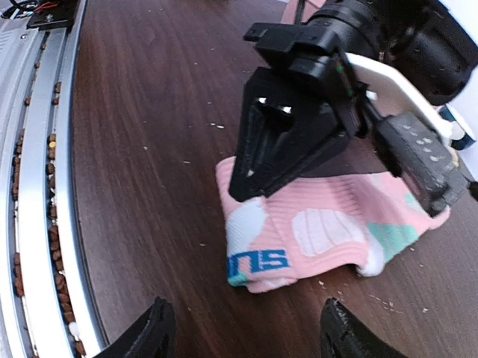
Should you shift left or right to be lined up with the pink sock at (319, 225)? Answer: Easy: right.
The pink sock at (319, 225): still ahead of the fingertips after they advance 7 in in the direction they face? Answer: no
